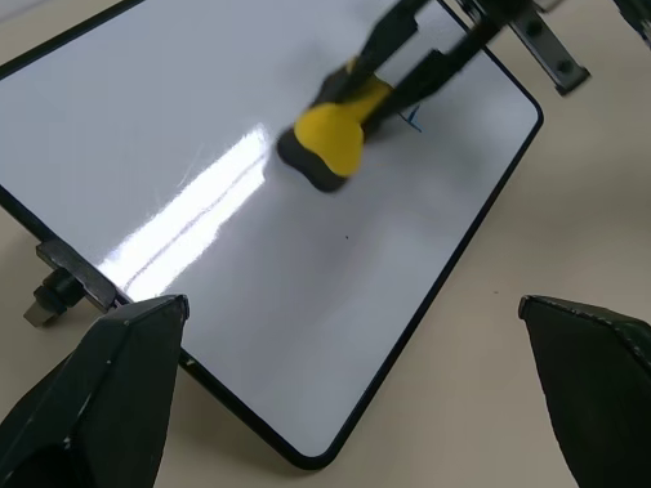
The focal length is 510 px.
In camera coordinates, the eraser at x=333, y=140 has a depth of 0.233 meters.
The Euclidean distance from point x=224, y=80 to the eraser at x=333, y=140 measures 0.060 meters.
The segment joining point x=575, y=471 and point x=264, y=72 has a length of 0.222 meters.
